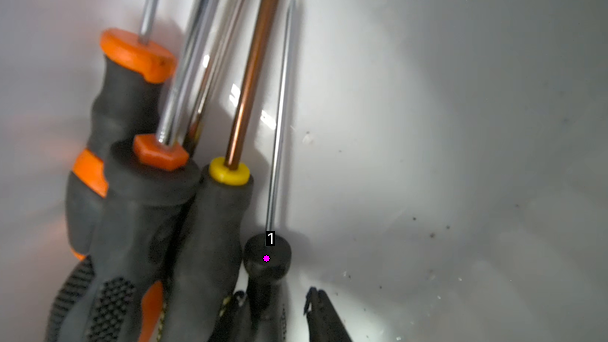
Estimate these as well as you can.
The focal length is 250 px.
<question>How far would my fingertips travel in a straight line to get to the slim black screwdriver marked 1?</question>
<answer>20 mm from the fingertips.</answer>
